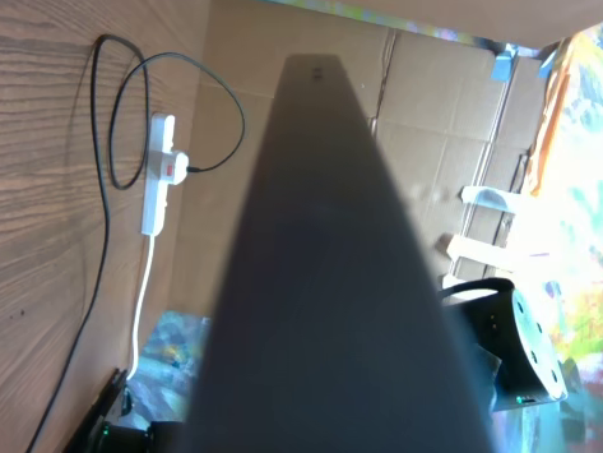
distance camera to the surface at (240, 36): 96.5 cm
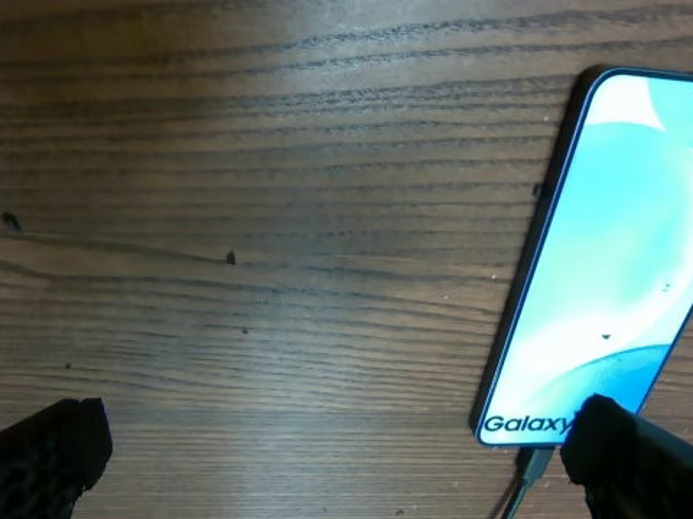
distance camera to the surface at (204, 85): 13.2 cm
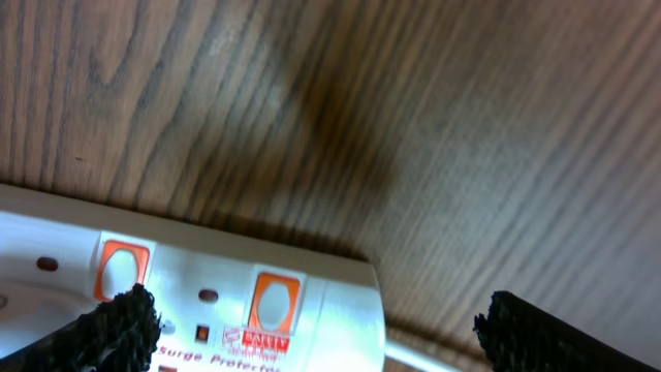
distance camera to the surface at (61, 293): 10.6 cm
